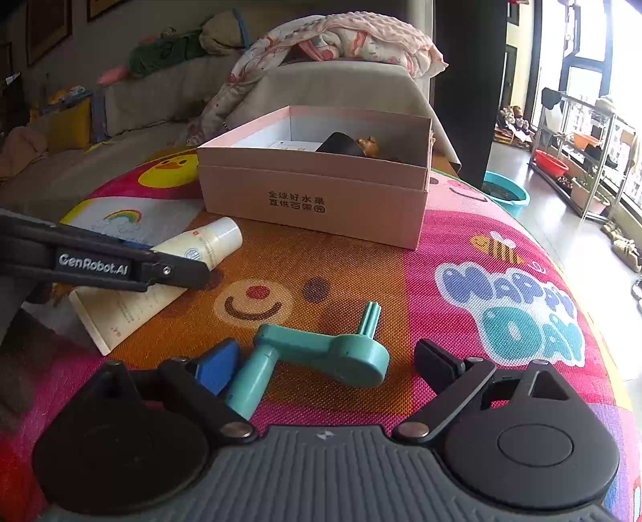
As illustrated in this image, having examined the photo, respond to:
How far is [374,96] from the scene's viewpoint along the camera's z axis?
0.415 metres

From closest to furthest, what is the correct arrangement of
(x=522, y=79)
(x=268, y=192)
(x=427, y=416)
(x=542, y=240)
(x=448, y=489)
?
(x=448, y=489)
(x=427, y=416)
(x=268, y=192)
(x=542, y=240)
(x=522, y=79)

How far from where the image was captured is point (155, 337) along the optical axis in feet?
0.542

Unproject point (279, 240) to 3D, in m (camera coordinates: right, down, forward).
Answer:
(-0.037, -0.024, 0.239)

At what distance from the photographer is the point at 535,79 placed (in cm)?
226.5

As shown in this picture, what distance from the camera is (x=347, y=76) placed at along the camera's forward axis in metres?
0.405

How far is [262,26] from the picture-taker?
809 mm

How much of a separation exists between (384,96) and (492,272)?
0.346 meters

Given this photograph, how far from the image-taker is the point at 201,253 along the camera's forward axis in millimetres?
192

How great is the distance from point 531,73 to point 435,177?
368.8cm

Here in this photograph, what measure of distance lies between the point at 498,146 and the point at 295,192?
9.893ft

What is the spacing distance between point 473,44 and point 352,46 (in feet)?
1.979

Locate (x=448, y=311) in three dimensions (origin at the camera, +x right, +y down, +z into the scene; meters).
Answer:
(0.079, 0.026, 0.180)

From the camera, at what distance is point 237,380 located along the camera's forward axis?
0.428 ft

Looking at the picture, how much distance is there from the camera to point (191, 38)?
831mm

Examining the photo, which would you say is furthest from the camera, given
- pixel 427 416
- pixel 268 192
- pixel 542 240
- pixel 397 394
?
pixel 542 240

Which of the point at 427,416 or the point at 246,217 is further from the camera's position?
the point at 246,217

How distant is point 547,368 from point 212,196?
27.8cm

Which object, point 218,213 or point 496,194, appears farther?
point 496,194

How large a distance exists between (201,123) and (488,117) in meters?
0.911

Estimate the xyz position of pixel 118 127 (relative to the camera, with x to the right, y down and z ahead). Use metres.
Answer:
(-1.005, -0.694, 1.074)

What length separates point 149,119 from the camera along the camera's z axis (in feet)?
3.437

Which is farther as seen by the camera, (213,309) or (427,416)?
(213,309)
